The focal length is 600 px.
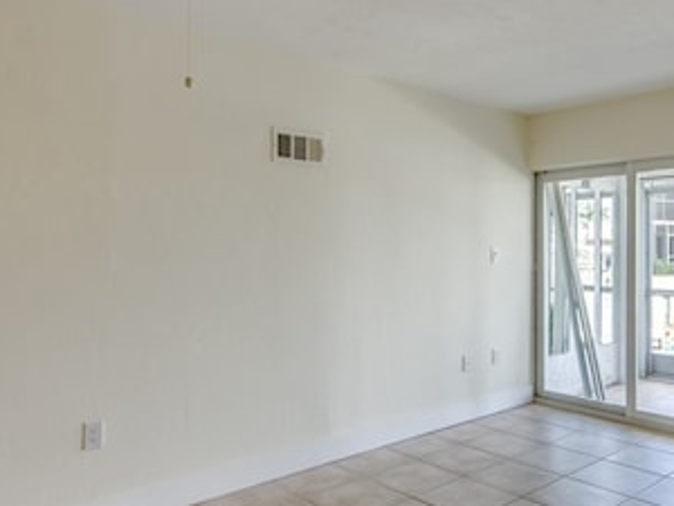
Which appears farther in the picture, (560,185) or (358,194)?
(560,185)

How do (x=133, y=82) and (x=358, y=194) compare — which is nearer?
(x=133, y=82)

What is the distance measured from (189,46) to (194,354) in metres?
1.70

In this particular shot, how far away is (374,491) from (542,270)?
278 cm

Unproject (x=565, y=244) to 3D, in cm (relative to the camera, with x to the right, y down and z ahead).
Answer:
(212, -8, 522)

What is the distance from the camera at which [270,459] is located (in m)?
3.76

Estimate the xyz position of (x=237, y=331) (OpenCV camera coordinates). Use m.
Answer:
(-0.54, 0.46, 3.65)

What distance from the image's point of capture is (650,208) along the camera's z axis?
14.9ft

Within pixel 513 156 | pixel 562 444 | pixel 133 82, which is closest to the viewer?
pixel 133 82

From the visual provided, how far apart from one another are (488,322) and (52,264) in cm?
322

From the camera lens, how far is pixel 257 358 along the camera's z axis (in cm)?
372

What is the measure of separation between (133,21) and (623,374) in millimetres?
4485

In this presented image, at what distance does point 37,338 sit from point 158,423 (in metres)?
0.74

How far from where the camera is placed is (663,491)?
10.3 feet

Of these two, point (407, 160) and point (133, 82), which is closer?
point (133, 82)

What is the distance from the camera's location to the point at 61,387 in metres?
3.16

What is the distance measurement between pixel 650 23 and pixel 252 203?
245 centimetres

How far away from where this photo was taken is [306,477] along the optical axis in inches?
148

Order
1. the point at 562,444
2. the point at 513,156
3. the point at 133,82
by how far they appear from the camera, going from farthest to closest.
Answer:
the point at 513,156, the point at 562,444, the point at 133,82

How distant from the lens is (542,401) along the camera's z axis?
17.0 ft

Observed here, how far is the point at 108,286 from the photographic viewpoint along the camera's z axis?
328cm

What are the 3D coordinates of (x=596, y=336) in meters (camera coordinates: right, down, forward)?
(2.36, 0.75, 5.06)

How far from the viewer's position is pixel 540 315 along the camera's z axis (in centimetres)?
528
